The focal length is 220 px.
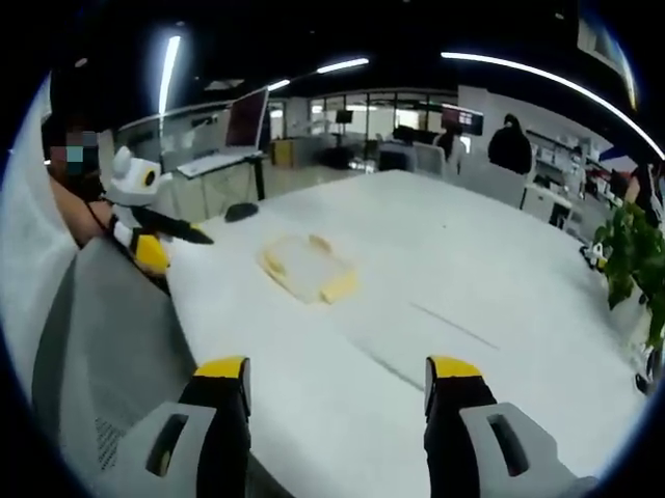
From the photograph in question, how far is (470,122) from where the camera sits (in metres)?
2.471

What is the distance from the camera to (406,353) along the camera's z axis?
23.0 centimetres

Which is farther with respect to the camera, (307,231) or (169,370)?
(307,231)

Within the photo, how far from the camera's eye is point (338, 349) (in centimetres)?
23.7

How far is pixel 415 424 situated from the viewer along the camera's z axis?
15.4cm

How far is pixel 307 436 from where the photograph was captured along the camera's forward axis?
0.149 m

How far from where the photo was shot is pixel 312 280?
0.340m

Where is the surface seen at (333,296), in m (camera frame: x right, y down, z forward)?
(-0.004, 0.058, 0.311)

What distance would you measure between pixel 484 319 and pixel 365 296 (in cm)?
18.8

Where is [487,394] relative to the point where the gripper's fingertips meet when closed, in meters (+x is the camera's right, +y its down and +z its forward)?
(0.049, 0.000, -0.069)

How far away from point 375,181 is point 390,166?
3.791 meters

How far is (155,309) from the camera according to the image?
0.786 feet

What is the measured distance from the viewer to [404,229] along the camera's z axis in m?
0.501

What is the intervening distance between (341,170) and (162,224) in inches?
185.26

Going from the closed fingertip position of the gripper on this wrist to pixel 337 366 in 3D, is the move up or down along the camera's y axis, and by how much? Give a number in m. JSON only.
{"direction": "down", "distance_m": 0.065}

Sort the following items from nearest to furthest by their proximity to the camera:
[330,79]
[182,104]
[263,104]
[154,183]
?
1. [154,183]
2. [263,104]
3. [182,104]
4. [330,79]

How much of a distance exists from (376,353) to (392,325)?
48 mm

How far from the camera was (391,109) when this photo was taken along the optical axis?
4.245m

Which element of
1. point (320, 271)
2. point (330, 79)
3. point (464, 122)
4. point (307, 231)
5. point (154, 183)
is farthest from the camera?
point (330, 79)

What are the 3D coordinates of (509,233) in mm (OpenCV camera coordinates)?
(534, -67, 521)

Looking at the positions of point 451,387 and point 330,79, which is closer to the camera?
point 451,387

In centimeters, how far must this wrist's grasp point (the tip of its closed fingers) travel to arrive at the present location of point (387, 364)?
12.0

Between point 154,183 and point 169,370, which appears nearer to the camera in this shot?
point 169,370

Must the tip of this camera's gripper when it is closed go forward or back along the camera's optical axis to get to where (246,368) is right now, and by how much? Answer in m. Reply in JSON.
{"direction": "back", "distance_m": 0.032}

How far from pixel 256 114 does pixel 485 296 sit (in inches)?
32.22

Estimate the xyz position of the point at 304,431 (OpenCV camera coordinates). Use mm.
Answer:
(-29, 162, 153)

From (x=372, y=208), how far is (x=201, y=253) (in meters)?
0.466
